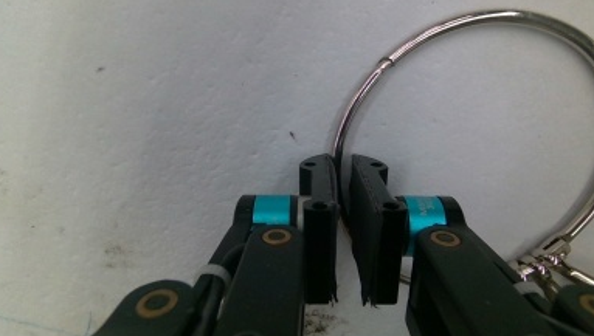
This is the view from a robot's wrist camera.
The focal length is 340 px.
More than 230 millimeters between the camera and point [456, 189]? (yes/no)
no
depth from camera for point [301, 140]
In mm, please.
105 millimeters
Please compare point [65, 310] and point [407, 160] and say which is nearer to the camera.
point [407, 160]
